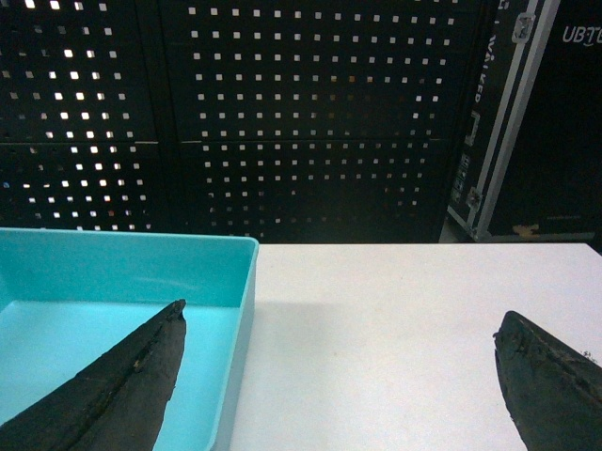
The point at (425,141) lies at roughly 836 mm from the camera.
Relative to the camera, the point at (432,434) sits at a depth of 343 mm.
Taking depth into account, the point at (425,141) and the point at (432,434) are 646 mm apart.
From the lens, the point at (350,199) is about 885 mm away.
